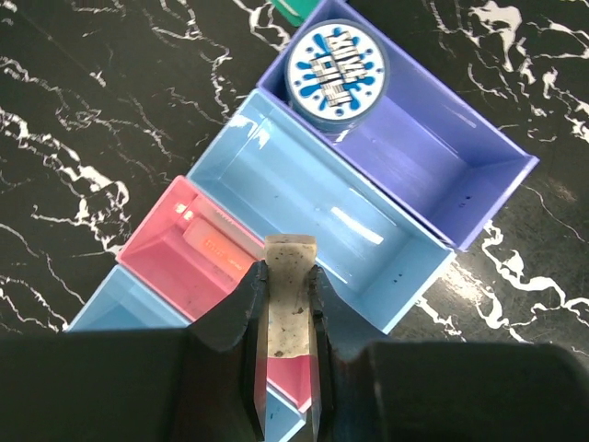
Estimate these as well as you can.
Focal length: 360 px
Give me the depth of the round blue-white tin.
Approx. 221 millimeters.
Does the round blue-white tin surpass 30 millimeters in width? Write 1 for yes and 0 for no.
1
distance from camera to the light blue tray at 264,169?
Approx. 298 millimeters.
